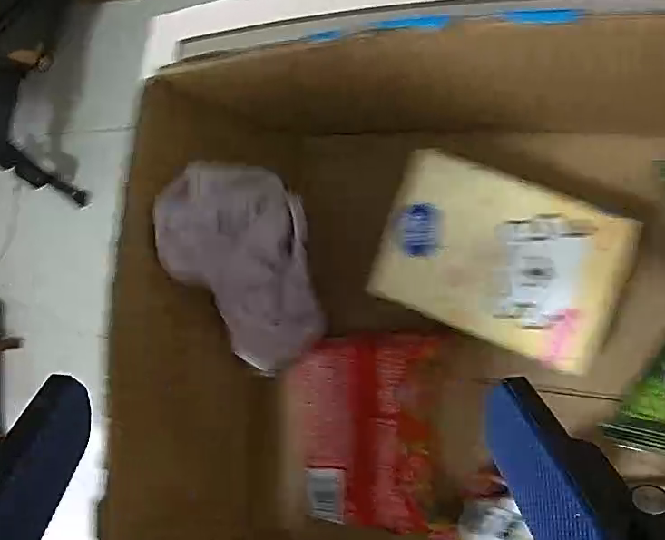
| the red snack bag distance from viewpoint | 252 mm |
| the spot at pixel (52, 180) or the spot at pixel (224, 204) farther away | the spot at pixel (52, 180) |
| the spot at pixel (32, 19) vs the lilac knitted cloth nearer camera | the lilac knitted cloth |
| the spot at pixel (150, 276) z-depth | 242 mm |
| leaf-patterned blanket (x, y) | not found |
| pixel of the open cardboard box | (181, 412) |
